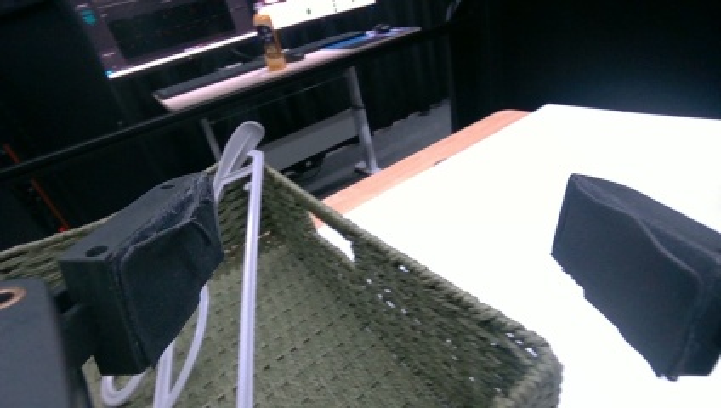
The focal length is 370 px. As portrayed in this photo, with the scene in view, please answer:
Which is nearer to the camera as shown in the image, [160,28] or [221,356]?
[221,356]

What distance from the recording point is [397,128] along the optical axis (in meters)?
2.680

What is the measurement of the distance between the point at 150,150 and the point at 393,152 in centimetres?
133.2

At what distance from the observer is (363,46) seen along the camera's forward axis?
1.359 metres

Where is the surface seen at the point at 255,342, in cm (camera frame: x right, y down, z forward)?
(-9.3, 12.3, 32.6)

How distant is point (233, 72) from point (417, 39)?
70.4 centimetres

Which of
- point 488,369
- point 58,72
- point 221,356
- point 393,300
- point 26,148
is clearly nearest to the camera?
point 488,369

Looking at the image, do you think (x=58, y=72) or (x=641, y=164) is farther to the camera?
(x=58, y=72)

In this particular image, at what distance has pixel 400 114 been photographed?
2.688 meters

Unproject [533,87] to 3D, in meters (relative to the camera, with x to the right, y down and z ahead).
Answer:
(0.577, -0.392, 1.231)

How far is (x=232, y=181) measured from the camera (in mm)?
391

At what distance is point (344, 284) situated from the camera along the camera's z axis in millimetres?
319

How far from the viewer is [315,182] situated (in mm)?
2188

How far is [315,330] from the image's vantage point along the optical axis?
0.323m

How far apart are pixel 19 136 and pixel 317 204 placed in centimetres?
181.0

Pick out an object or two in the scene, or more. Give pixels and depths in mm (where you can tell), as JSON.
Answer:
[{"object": "bottle", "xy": [271, 43], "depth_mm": 1269}, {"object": "hanger", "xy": [250, 281]}]

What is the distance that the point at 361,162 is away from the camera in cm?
230.5

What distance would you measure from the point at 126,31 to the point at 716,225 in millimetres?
1716
